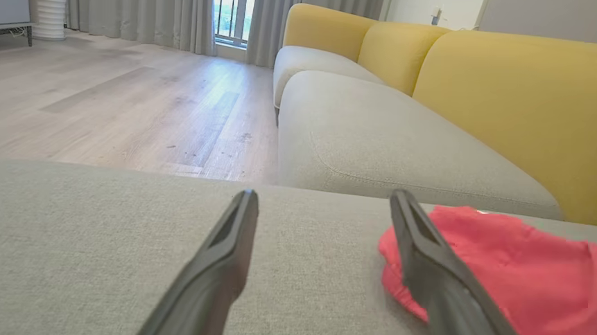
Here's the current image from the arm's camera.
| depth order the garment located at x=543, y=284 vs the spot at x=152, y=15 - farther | The spot at x=152, y=15 |
